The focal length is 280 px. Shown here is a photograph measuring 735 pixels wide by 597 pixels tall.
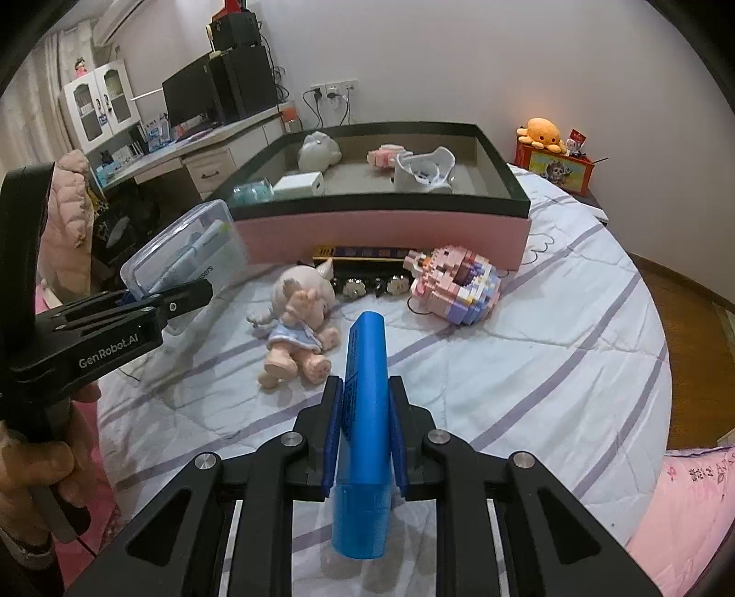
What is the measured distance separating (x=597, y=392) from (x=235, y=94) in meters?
1.431

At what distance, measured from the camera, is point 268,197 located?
9.35 inches

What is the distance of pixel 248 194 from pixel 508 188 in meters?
0.229

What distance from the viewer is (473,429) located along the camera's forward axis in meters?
0.126

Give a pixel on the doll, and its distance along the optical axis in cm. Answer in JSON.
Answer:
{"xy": [299, 331], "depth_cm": 15.3}

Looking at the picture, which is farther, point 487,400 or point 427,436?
point 487,400

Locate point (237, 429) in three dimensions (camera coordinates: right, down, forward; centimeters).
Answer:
(-7.1, 6.5, 14.1)

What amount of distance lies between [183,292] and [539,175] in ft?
4.010

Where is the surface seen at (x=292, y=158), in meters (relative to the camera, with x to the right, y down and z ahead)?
(-0.103, -0.235, 0.368)

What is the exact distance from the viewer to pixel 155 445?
0.134 metres

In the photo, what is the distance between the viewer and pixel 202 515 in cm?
4.3

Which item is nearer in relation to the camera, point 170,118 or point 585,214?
point 585,214

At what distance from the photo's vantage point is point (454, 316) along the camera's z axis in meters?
0.162

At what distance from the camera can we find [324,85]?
102.3 centimetres

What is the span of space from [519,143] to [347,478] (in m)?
1.271

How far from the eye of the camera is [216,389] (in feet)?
0.523

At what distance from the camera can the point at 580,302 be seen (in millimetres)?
163

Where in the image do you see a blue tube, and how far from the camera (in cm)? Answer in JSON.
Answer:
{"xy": [364, 413], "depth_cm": 9.6}

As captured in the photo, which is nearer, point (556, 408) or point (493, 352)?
point (556, 408)
